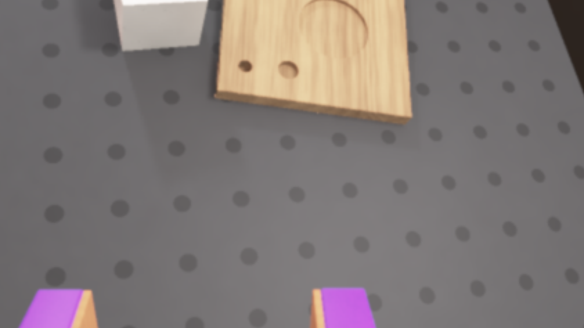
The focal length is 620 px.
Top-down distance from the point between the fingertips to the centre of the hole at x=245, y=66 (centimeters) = 19 cm
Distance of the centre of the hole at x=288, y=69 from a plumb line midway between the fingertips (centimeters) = 19 cm
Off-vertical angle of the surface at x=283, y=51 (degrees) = 90°
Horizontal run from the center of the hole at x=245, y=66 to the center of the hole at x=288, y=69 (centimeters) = 3 cm
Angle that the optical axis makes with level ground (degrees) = 63°
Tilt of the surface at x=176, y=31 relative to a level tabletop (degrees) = 90°
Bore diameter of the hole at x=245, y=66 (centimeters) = 1 cm
